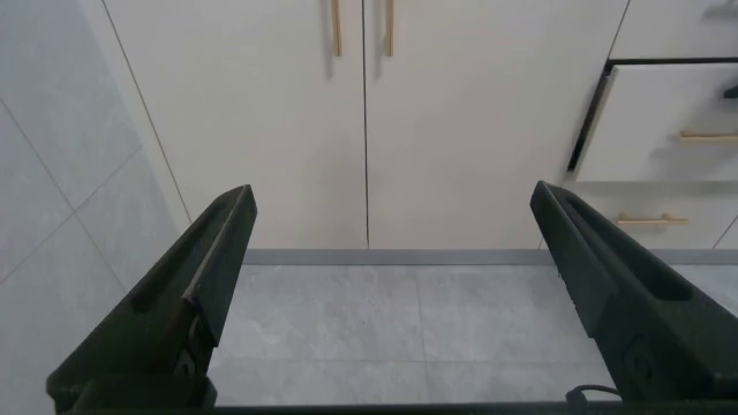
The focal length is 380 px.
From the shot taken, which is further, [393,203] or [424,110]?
[393,203]

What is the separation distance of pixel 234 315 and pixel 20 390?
1.465 feet

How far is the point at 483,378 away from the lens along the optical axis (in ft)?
2.544

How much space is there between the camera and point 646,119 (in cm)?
69.2

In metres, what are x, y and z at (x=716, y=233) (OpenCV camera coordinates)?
(0.873, 0.050, 0.896)

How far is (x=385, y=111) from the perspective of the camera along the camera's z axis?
2.239 feet

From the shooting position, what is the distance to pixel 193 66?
0.629 meters

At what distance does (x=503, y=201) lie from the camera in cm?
82.1

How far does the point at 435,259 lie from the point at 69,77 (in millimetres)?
850

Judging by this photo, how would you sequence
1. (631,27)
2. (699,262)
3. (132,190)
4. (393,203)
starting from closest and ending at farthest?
(631,27) → (132,190) → (393,203) → (699,262)

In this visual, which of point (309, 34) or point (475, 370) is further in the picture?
point (475, 370)

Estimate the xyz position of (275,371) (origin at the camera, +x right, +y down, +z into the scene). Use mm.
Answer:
(-192, 339, 791)

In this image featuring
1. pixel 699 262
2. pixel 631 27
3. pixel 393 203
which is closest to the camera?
pixel 631 27

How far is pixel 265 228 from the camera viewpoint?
875 millimetres

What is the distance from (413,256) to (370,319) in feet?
0.702

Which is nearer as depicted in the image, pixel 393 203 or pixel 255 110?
pixel 255 110

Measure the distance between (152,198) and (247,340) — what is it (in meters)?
0.373

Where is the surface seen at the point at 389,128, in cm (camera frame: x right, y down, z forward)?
(4.6, -16.0, 70.5)

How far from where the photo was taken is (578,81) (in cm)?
64.4

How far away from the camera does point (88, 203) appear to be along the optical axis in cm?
58.9

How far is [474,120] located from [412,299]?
467mm

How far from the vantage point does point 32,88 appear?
49.2cm

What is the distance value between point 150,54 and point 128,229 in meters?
0.315
